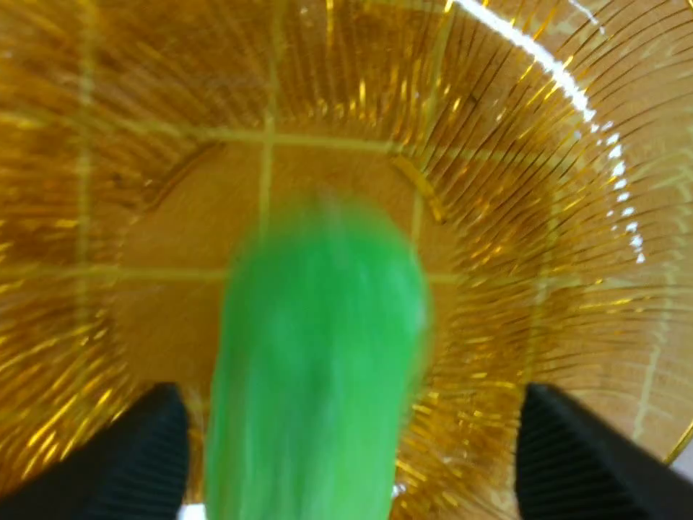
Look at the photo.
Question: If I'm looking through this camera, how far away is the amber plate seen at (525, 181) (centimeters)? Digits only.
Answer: 21.4

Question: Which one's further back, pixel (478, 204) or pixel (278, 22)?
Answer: pixel (478, 204)

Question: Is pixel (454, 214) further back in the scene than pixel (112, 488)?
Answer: Yes

